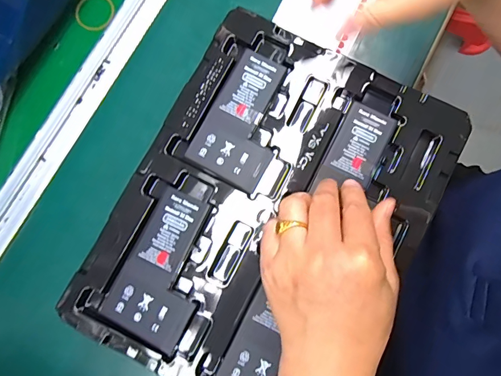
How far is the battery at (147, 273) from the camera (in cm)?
29.1
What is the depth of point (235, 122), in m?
0.315
